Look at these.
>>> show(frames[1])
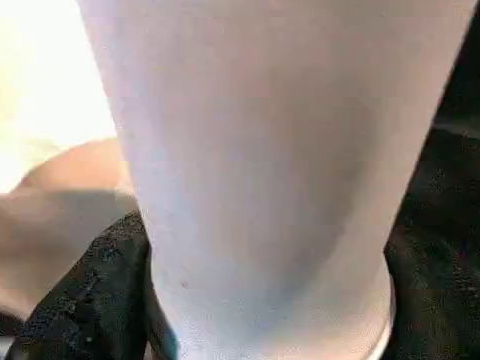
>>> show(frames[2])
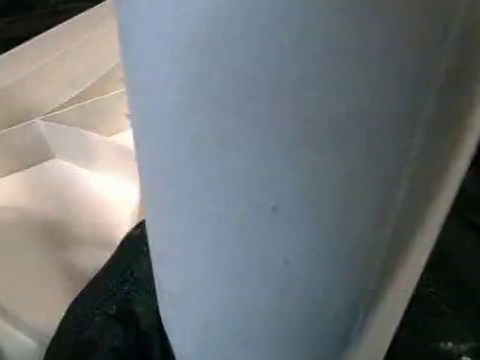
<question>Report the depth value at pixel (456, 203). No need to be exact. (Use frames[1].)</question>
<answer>18 cm</answer>
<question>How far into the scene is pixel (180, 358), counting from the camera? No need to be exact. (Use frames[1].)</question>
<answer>8 cm</answer>
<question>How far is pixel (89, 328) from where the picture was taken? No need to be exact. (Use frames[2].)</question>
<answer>6 cm</answer>
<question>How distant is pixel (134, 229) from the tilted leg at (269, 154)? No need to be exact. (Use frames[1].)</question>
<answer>5 cm</answer>
